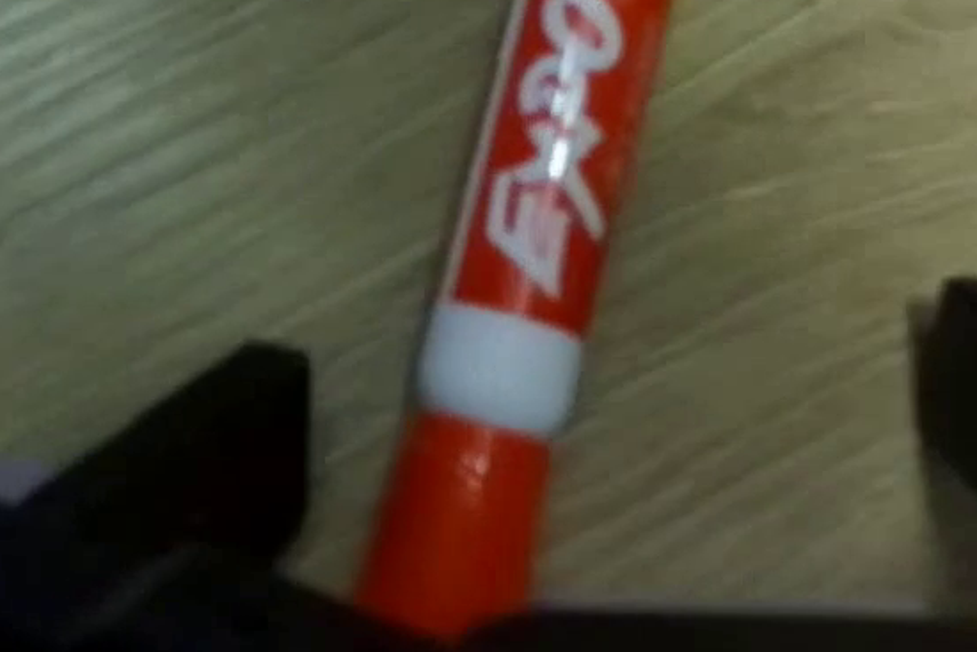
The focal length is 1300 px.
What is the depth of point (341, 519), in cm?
14.3
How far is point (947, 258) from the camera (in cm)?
16.3
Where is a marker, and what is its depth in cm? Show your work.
Pixel: (563, 118)
Endpoints: (486, 115), (635, 155)
Span in the image = √((635 - 486)² + (155 - 115)²) = 154 px
True span ≈ 1.7 cm
Distance from the camera = focal length · true span / span in the image = 1300 · 1.7 / 154 = 14.4 cm
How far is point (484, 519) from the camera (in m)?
0.13
